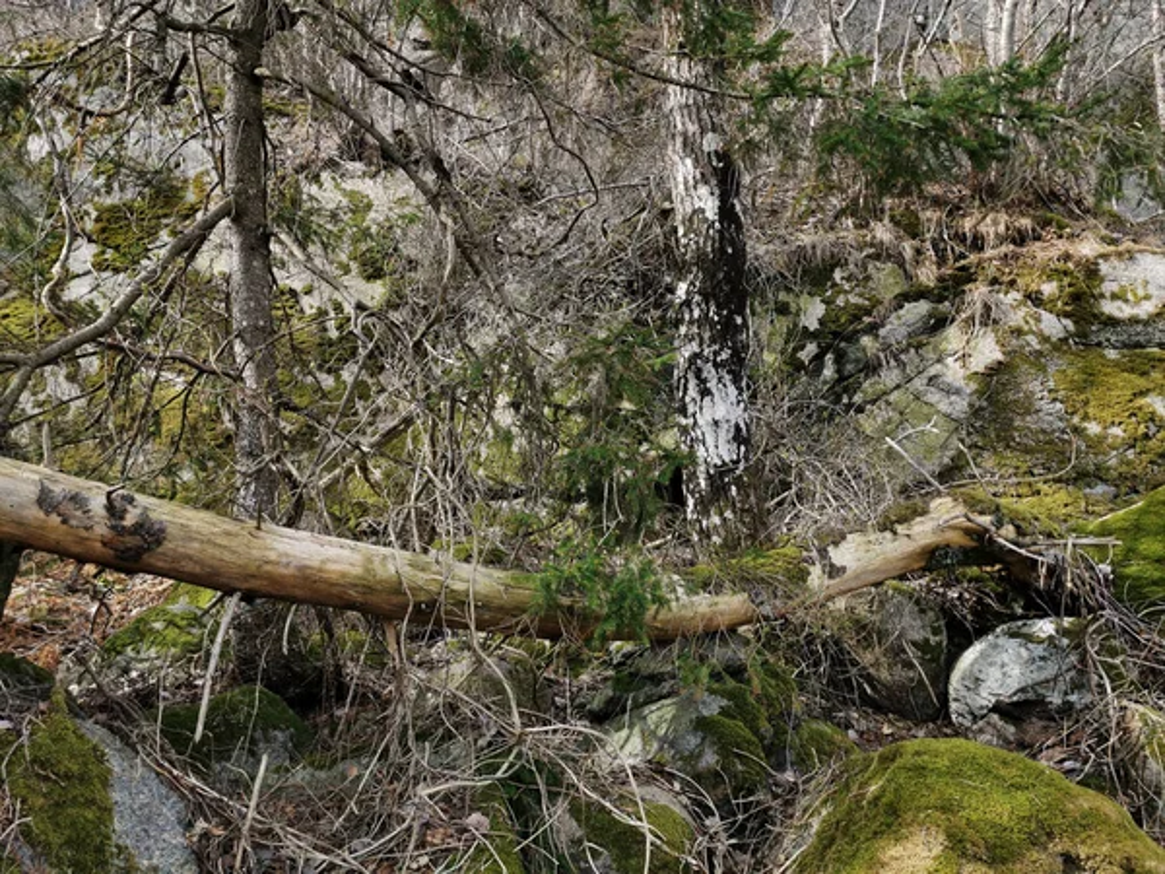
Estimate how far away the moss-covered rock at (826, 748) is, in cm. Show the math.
Opposite edges: (789, 746), (855, 746)
Actual size ≈ 32.9 cm
Size in pixels = 855 − 789 = 66 px
Focal length ≈ 870 px
Depth = focal length × actual size ÷ size in pixels = 870 × 32.9 ÷ 66 = 433.7 cm
